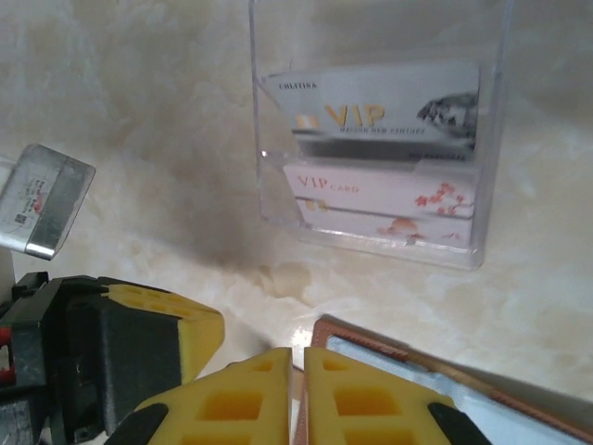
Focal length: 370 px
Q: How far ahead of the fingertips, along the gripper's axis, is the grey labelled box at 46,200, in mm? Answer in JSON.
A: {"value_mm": 61}
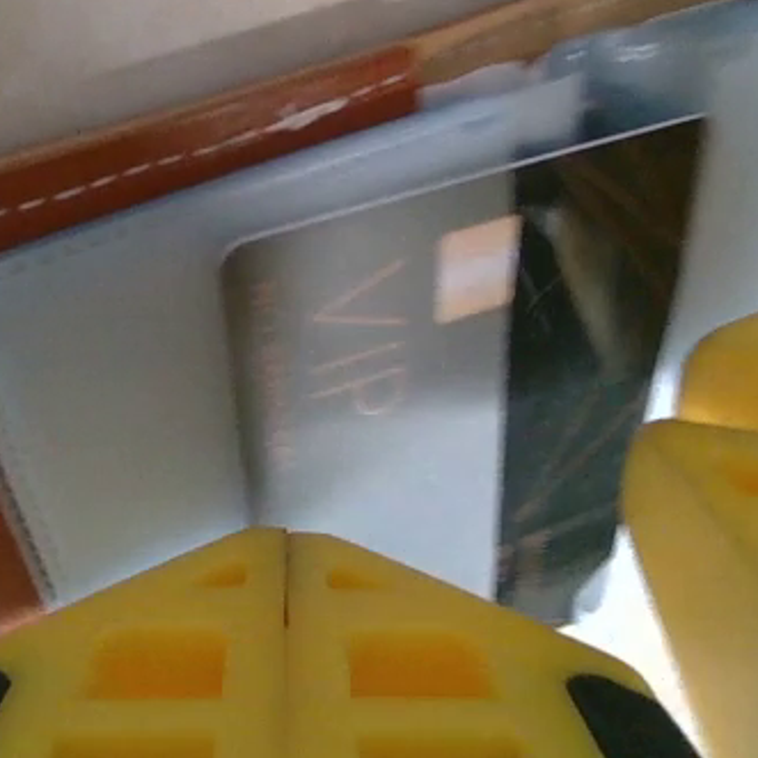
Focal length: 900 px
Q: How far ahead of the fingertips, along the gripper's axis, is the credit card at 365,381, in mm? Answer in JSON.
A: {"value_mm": 10}
